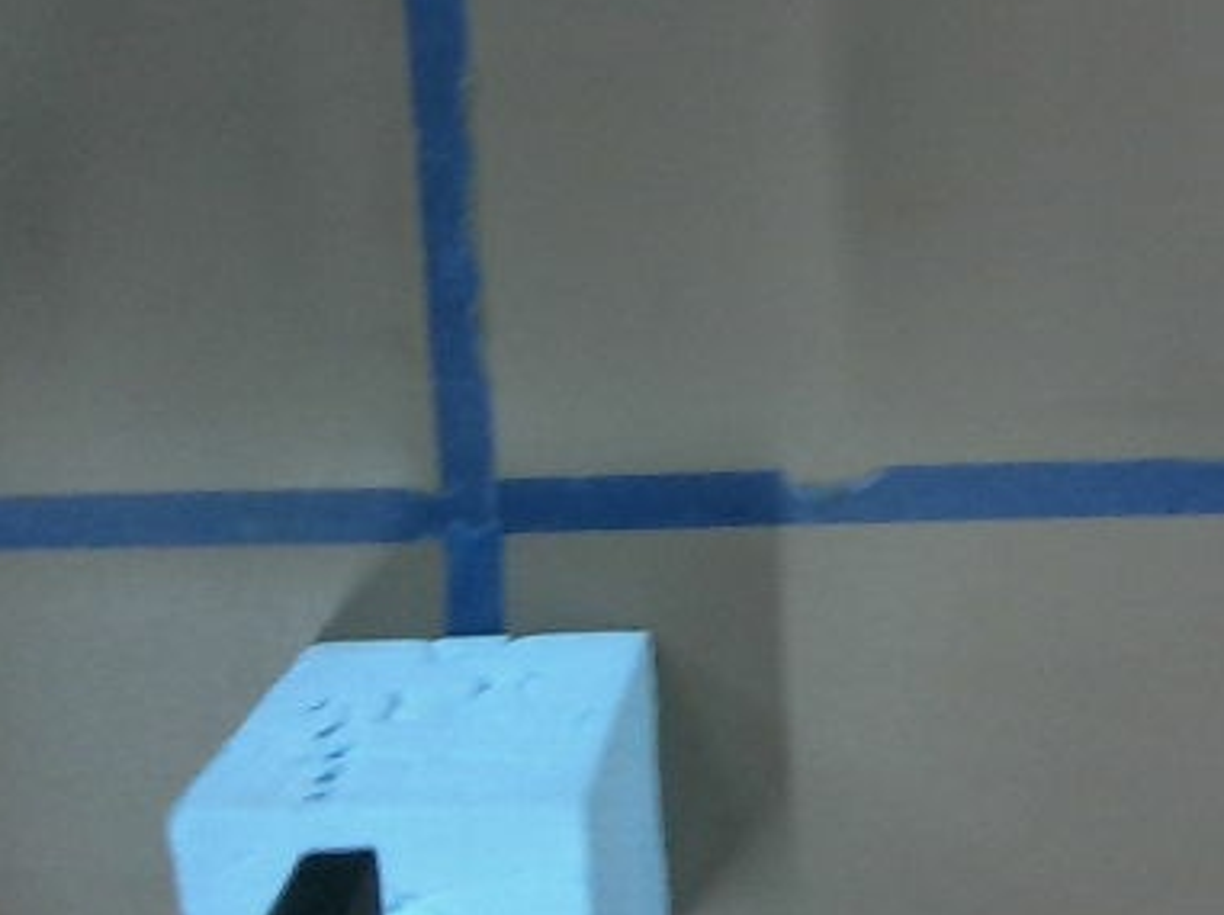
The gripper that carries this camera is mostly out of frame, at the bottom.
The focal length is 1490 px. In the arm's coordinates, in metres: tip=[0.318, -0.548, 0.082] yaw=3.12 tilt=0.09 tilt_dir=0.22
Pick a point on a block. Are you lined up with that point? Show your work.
Block: pixel (493, 765)
Going straight down, the gripper lands at: (834, 598)
Error right in the image ~ -0.049 m
Error up in the image ~ -0.010 m
Image right, in the arm's axes = (cos(yaw), sin(yaw)) = (cos(3.12), sin(3.12)) = (-1.000, 0.022)
Image up, in the arm's axes = (-sin(yaw), cos(yaw)) = (-0.022, -1.000)
Move = error right * image right + error up * image up = -0.049 * (-1.000, 0.022) + (-0.010) * (-0.022, -1.000) = (0.049, 0.009) m
Goal = tip + move = (0.318, -0.548) + (0.049, 0.009) = (0.367, -0.539) m
Length of the move = sqrt(0.049**2 + 0.009**2) = 0.050 m
Lined up (within 0.02 m)? 0.050 >= 0.02, so no
